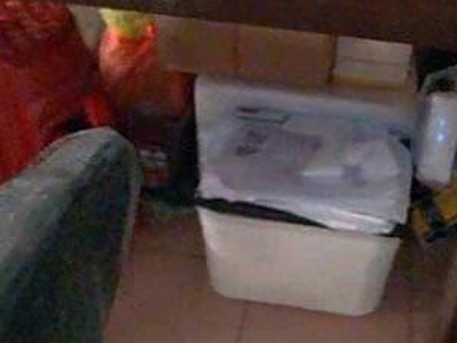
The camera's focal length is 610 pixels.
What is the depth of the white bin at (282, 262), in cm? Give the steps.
Real size ≈ 28.8 cm
Endpoints: (206, 251), (386, 279)
Size in pixels = √((386 - 206)² + (279 - 251)²) = 182 px
Depth = focal length · real size / size in pixels = 610 · 28.8 / 182 = 96.5 cm
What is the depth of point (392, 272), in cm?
110.8
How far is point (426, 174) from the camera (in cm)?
95.8
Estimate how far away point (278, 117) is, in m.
1.023
